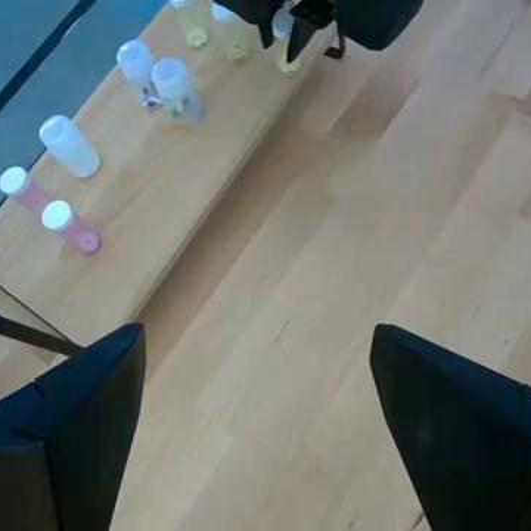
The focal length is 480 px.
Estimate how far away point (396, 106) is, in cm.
47.8
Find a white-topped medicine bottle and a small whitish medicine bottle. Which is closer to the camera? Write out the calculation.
White-topped medicine bottle: at (195, 27), depth ≈ 48.8 cm
Small whitish medicine bottle: at (67, 142), depth ≈ 43.5 cm
Comparison: 43.5 < 48.8
Answer: small whitish medicine bottle
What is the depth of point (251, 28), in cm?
49.1
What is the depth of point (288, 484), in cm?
37.9
